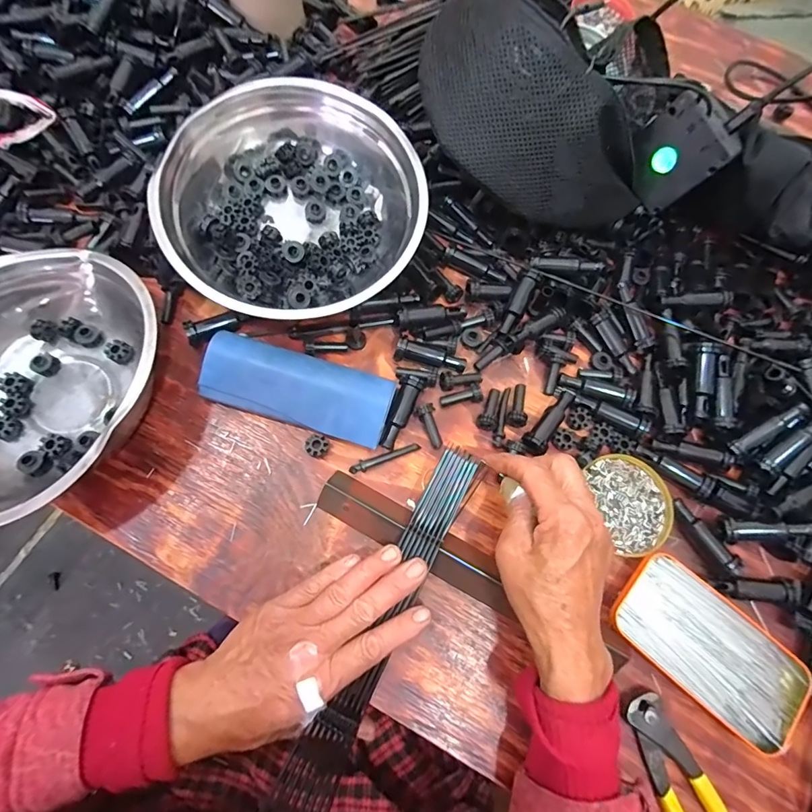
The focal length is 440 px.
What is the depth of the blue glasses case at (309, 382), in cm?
38.1
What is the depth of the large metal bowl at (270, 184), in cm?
39.2
